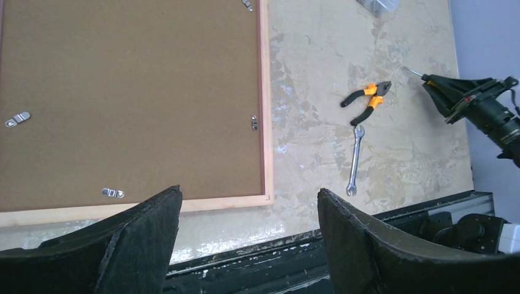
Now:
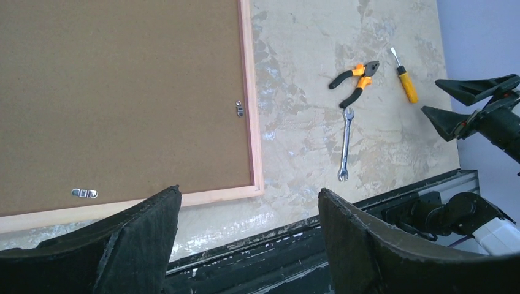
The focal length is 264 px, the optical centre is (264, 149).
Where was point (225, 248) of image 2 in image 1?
[235, 253]
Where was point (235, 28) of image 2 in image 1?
[254, 49]
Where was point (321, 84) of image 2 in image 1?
[333, 102]
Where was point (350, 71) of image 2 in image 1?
[362, 91]
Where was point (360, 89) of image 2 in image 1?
[371, 108]
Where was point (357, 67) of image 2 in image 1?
[369, 86]
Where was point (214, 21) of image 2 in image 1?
[236, 42]
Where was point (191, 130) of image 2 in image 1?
[209, 140]
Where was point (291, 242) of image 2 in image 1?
[298, 252]
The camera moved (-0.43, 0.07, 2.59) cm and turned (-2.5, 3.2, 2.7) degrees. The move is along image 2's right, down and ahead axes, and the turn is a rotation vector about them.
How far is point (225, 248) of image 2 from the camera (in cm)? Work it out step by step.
Match in image 1: (235, 253)
Lens distortion: small
Without the rotation = (235, 253) rotated by (2.5, -3.2, -2.7) degrees = (225, 242)
Disparity in y = 242 - 248 = -6 px, too small to triangulate
Estimated depth ~ 35.9 cm
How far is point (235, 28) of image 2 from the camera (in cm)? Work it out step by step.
Match in image 1: (254, 49)
Lens distortion: small
Without the rotation = (254, 49) rotated by (2.5, -3.2, -2.7) degrees = (234, 36)
Disparity in y = 36 - 28 = 8 px, too small to triangulate
Estimated depth ~ 38.8 cm
